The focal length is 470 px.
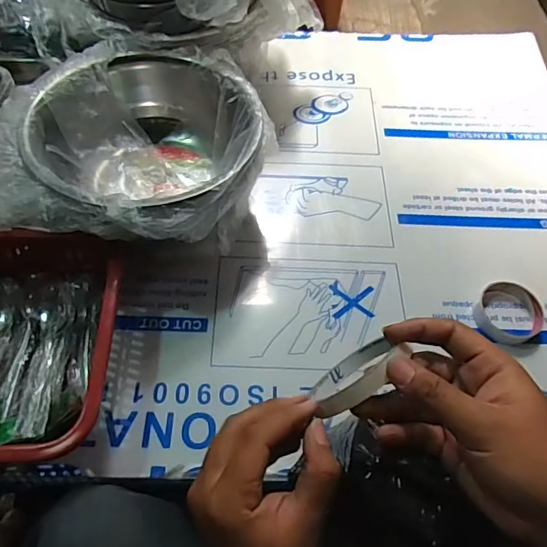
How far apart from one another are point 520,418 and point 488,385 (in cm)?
3.1

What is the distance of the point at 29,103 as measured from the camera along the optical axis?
571mm

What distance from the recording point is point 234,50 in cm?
66.6

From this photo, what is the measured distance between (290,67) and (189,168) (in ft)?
1.078

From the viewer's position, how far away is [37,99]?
573mm

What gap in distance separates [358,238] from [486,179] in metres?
0.239

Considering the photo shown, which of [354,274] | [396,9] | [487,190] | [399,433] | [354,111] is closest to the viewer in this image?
[399,433]

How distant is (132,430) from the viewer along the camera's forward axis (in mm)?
512

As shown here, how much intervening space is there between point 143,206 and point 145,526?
30.5cm

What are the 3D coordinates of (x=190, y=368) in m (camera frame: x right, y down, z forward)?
(-0.099, 0.112, 0.553)

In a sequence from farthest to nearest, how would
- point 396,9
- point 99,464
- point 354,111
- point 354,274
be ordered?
point 396,9 → point 354,111 → point 354,274 → point 99,464

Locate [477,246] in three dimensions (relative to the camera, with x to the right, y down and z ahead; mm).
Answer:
(294, -39, 672)

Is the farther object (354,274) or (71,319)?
(354,274)

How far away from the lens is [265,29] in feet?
2.281

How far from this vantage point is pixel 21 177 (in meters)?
0.511

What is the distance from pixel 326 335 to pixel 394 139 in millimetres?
377

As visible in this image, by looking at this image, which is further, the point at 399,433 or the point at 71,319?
the point at 71,319

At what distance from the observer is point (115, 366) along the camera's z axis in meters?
0.545

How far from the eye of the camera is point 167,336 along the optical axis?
574 millimetres

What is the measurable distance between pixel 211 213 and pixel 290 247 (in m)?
0.162

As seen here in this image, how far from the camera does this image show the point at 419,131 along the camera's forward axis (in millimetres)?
782

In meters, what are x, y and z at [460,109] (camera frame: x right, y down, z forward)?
(0.326, -0.286, 0.812)

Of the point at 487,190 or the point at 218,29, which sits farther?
the point at 487,190
